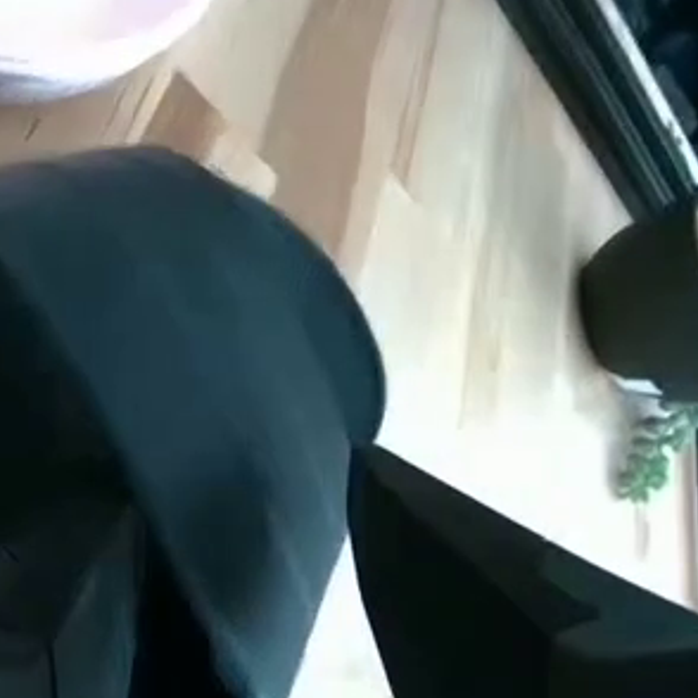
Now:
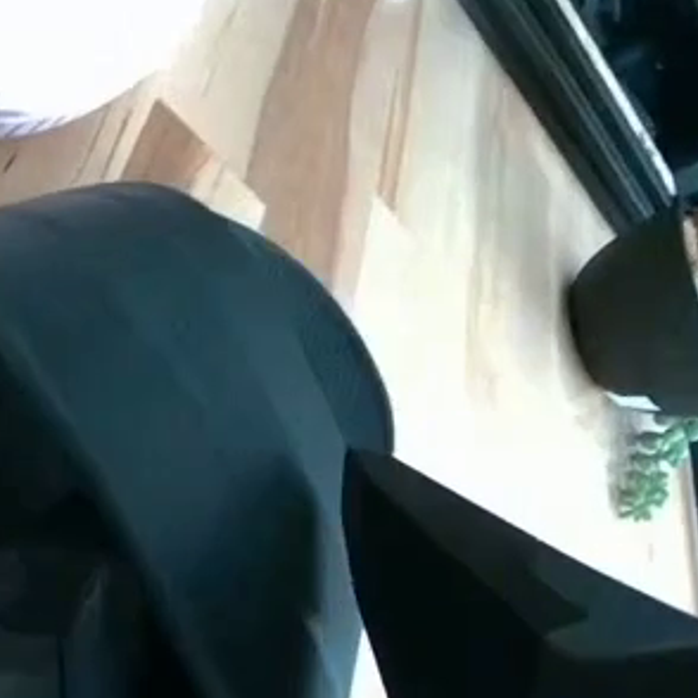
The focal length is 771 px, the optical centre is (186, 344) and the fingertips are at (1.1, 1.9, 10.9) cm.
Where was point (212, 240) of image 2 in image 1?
[218, 202]
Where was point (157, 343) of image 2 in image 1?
[166, 299]
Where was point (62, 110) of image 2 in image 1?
[85, 78]
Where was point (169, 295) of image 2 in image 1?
[172, 250]
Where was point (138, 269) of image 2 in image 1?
[150, 225]
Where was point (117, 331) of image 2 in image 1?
[130, 283]
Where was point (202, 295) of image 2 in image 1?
[208, 255]
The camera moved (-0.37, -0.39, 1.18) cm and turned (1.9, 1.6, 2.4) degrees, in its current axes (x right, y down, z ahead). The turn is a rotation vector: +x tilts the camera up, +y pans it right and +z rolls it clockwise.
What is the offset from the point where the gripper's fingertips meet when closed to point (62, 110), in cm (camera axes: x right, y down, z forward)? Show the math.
In image 1: (85, 78)
Lens distortion: small
Without the rotation = (85, 78) rotated by (-1.9, -1.6, -2.4) degrees = (54, 110)
Shift in x = 54 - 62 = -8 px, too small to triangulate
Depth ≈ 14.5 cm
Right of the camera = (x - centre x) * depth / focal length = (62 - 186) * 14.5 / 771 = -2.3 cm
Down from the camera = (y - centre y) * depth / focal length = (110 - 344) * 14.5 / 771 = -4.4 cm
From the fingertips = (right, down, depth) - fingertips = (-2.3, -4.4, 14.5) - (1.1, 1.9, 10.9) = (-3.4, -6.3, 3.6) cm
Is that point where the fingertips would close? no
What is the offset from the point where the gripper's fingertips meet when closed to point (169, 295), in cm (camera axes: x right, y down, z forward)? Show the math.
In image 1: (172, 250)
Lens distortion: small
Without the rotation = (172, 250) rotated by (-1.9, -1.6, -2.4) degrees = (147, 277)
Shift in x = 147 - 169 = -22 px
Pixels from centre = 147 - 186 = -39 px
Depth = (focal length * move right - pixels from centre * move ahead) / shift = (771 * (-0.37) - (-39) * 1.18) / (-22) = (-285.27 - (-46.02)) / (-22) = -239.25 / (-22) = 10.9 cm
Right of the camera = (x - centre x) * depth / focal length = (169 - 186) * 10.9 / 771 = -0.2 cm
Down from the camera = (y - centre y) * depth / focal length = (295 - 344) * 10.9 / 771 = -0.7 cm
From the fingertips = (right, down, depth) - fingertips = (-0.2, -0.7, 10.9) - (1.1, 1.9, 10.9) = (-1.3, -2.6, 0.0) cm
Is that point where the fingertips would close? no
